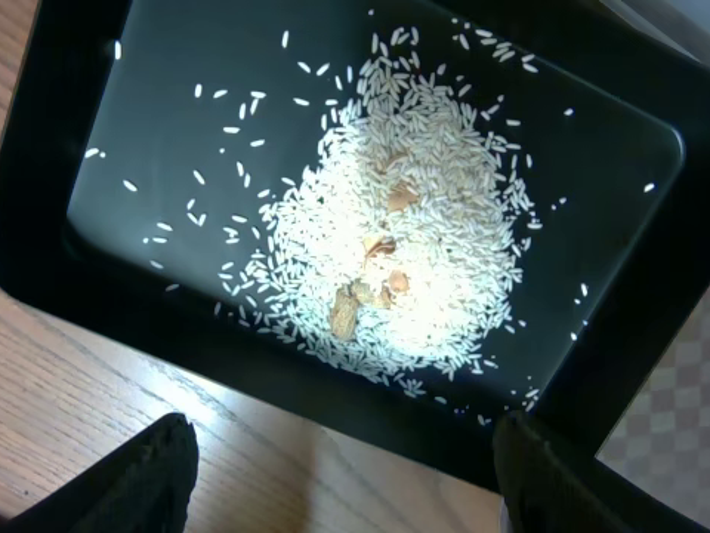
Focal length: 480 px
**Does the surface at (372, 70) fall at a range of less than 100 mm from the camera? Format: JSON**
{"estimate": false}

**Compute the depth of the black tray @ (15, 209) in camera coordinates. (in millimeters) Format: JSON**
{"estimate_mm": 193}

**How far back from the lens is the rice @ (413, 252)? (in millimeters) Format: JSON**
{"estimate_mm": 226}

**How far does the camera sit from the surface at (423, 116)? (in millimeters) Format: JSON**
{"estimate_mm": 213}

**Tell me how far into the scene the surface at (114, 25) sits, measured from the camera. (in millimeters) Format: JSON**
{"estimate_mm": 199}

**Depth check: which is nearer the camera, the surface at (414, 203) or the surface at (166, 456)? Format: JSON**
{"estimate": "surface at (166, 456)"}

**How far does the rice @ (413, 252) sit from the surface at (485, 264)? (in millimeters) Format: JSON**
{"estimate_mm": 36}

